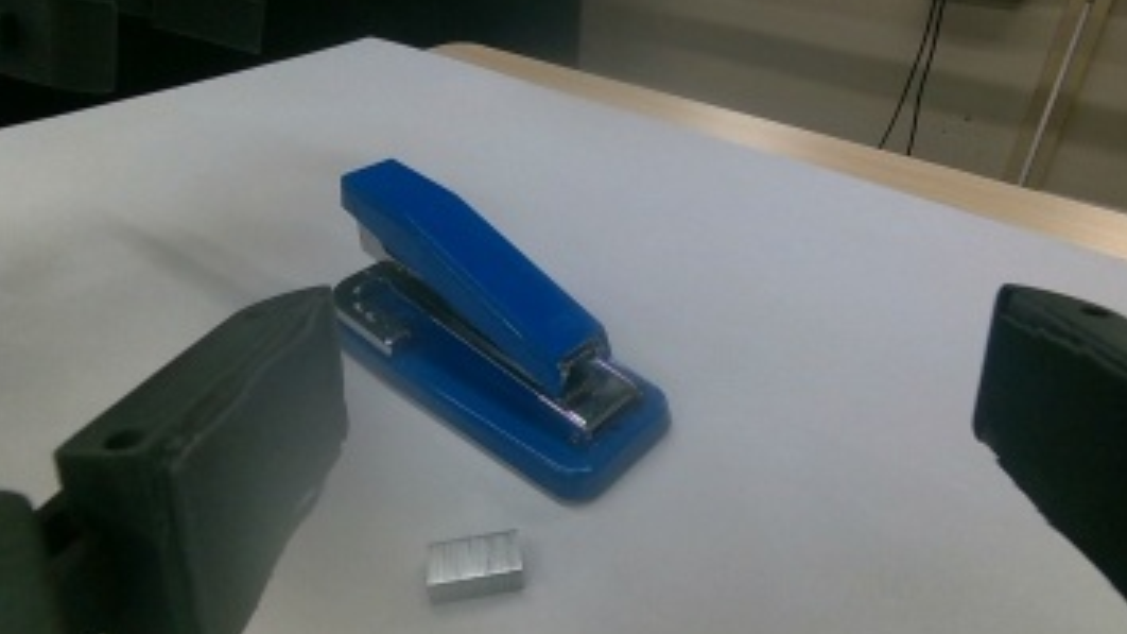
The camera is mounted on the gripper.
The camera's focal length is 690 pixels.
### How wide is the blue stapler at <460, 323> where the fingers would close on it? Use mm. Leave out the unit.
58

